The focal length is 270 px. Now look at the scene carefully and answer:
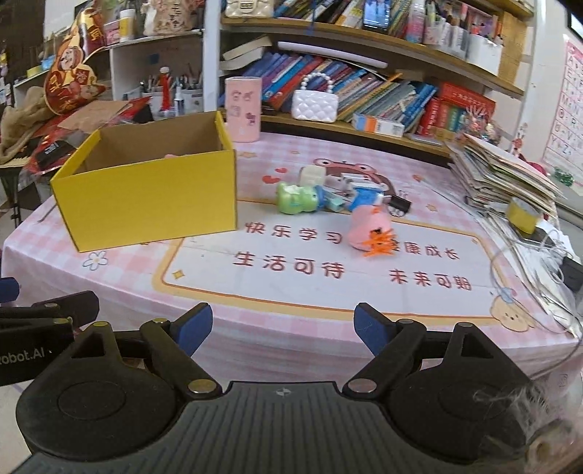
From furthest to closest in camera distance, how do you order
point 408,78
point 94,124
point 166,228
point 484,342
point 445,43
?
point 408,78 > point 94,124 > point 445,43 > point 166,228 > point 484,342

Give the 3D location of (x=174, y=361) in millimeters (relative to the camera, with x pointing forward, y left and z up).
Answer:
(65, 29, -32)

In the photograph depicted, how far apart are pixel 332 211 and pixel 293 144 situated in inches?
11.85

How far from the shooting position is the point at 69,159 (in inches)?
11.10

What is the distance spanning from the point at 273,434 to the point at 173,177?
0.303 metres

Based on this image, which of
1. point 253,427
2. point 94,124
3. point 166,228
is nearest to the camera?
point 253,427

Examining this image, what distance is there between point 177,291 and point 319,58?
2.356 ft

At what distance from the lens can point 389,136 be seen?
69.2 centimetres

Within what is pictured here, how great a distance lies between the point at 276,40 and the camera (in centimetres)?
63.7

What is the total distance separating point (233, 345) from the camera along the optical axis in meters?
0.281

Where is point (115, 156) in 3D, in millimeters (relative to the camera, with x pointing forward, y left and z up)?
(430, 314, 163)

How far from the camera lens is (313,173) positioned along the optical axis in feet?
1.554

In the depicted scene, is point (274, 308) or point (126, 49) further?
point (126, 49)

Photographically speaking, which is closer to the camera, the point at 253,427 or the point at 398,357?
the point at 253,427

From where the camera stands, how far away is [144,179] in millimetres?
283

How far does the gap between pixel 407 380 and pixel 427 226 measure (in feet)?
1.434

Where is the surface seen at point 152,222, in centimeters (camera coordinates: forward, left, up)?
(32.4, 16.7, 2.6)

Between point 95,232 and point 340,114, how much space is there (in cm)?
69.1

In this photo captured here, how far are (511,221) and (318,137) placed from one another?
560 mm

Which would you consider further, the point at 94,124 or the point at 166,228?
the point at 94,124

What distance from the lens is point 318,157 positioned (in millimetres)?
603

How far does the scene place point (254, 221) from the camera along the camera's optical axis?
39.4 centimetres

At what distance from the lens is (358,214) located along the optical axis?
0.364 m
